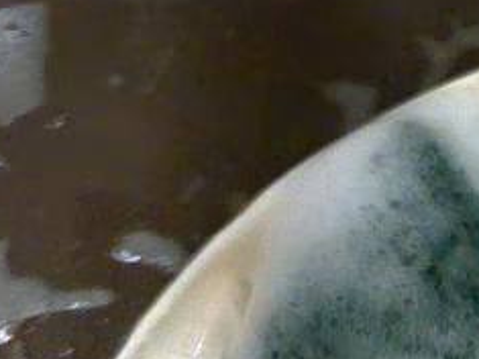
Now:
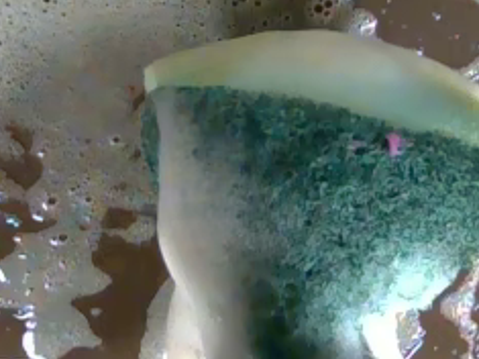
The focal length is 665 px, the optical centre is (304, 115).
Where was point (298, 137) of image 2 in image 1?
moved
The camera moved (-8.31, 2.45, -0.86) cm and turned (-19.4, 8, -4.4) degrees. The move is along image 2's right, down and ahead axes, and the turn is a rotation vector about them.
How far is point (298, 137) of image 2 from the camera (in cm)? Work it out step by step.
Same point in image 1: it moved, so can't triangulate
Depth ≈ 7.9 cm
